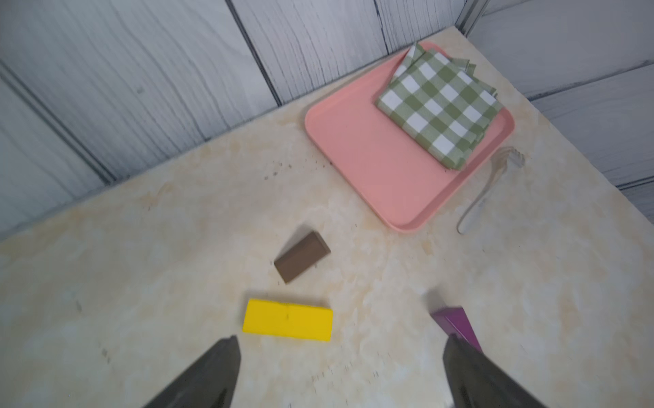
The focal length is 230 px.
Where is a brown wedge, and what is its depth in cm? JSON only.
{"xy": [301, 256], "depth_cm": 25.6}
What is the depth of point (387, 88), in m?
0.345
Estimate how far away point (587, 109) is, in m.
0.401
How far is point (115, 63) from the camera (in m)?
0.213
